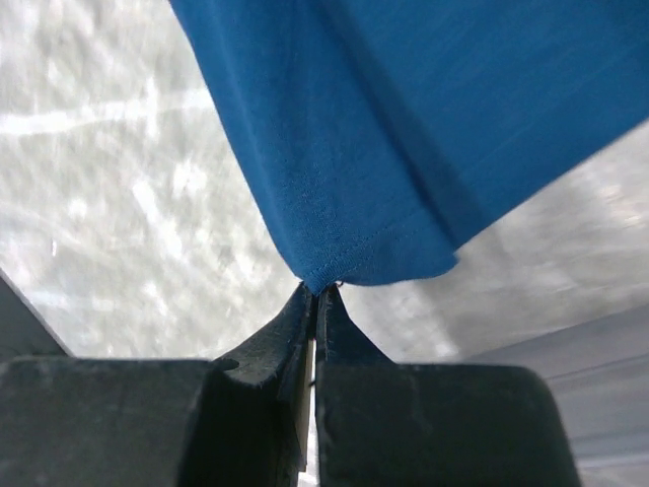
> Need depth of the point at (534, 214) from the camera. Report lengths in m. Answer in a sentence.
The point at (534, 214) lies at roughly 0.167 meters from the camera.
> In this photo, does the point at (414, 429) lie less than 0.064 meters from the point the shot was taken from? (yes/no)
yes
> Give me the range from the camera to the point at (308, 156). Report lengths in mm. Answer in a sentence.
The camera is separated from the point at (308, 156) by 167 millimeters.
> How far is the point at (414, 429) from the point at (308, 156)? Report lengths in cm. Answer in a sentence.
The actual distance between the point at (414, 429) and the point at (308, 156) is close to 14.7 centimeters.
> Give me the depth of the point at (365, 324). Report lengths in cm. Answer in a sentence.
The point at (365, 324) has a depth from the camera of 22.0 centimeters.
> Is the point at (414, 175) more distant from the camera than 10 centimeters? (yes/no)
yes
